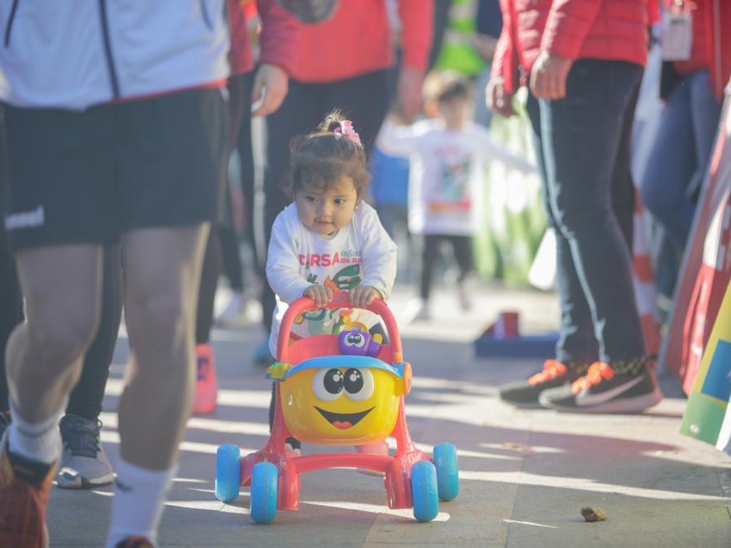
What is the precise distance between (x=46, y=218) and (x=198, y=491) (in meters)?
2.26

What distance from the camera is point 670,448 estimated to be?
320 inches

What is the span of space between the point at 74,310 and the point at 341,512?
1835 mm

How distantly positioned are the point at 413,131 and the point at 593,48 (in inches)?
356

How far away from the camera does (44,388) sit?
206 inches

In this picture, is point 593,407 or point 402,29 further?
point 402,29

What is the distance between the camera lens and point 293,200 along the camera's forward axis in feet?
24.3

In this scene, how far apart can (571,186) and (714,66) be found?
126 centimetres

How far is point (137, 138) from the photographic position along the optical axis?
5.11m

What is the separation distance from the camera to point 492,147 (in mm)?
17189

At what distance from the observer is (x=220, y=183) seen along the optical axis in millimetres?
5320

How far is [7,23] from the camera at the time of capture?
16.7ft

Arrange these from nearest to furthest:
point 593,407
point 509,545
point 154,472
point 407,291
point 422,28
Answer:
point 154,472 → point 509,545 → point 593,407 → point 422,28 → point 407,291

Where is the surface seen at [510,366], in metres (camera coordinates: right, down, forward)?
(0.71, 0.45, 12.19)

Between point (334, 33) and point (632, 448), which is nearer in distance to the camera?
point (632, 448)

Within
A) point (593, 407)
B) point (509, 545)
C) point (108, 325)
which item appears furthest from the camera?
point (593, 407)

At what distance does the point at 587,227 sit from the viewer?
906 centimetres

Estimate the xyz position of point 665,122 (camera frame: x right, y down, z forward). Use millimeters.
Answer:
(1278, -644, 10549)

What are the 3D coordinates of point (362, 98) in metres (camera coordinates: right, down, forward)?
(-0.01, -0.70, 9.87)

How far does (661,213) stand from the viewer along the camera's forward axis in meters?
10.6

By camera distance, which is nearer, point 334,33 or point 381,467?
point 381,467

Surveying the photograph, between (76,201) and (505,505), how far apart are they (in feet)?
7.02

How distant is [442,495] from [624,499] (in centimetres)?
50
